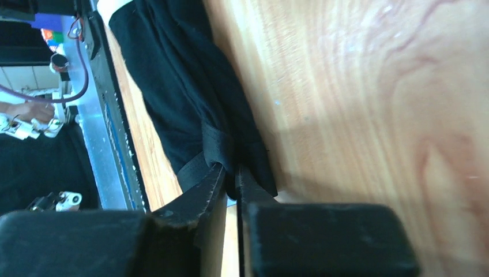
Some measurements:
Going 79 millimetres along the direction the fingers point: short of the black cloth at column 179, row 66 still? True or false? false
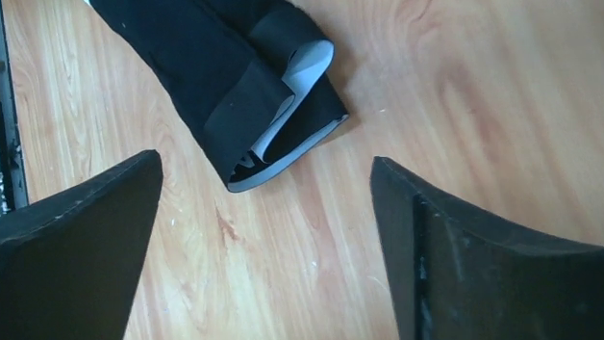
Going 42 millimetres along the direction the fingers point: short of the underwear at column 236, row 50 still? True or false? true
